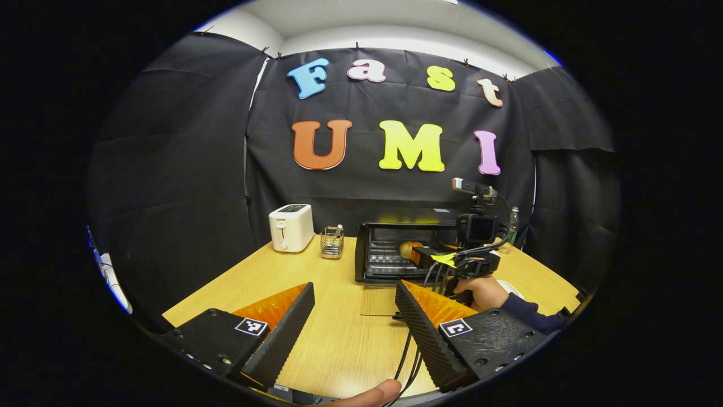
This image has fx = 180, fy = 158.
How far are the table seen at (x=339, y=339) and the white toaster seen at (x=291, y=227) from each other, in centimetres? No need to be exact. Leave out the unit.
42
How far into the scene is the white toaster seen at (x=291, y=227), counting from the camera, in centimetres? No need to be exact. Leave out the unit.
55
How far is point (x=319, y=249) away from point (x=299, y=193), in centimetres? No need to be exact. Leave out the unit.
38
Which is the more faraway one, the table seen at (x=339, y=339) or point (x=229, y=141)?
point (x=229, y=141)
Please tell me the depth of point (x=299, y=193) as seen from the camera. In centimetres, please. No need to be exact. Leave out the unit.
86
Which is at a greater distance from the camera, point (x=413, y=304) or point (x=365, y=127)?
point (x=365, y=127)
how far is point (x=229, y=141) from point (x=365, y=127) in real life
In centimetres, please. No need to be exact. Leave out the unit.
69
